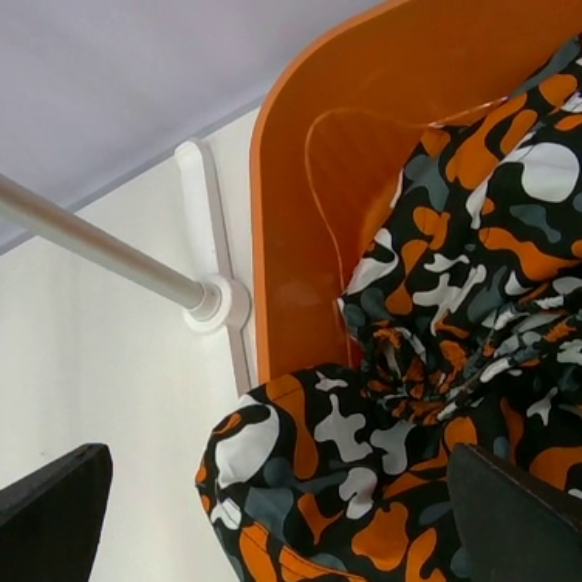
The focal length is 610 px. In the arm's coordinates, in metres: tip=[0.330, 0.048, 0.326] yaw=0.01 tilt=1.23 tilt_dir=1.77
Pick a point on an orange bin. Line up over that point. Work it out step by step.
Orange bin: pixel (409, 65)
Going straight down, the gripper lands at: (438, 510)
Offset right in the picture ≈ -0.002 m
Offset up in the picture ≈ 0.292 m
Picture right, in the arm's axes = (cos(yaw), sin(yaw)) = (cos(0.01), sin(0.01)) = (1.000, 0.010)
Picture up, in the arm's axes = (-sin(yaw), cos(yaw)) = (-0.010, 1.000)
Move = offset right × picture right + offset up × picture up = -0.002 × (1.000, 0.010) + 0.292 × (-0.010, 1.000) = (-0.005, 0.292) m
Goal = tip + move = (0.330, 0.048) + (-0.005, 0.292) = (0.325, 0.340) m
Distance to move = √((-0.005)² + 0.292²) = 0.292 m
Already lined up (within 0.02 m)? 0.292 ≥ 0.02, so no
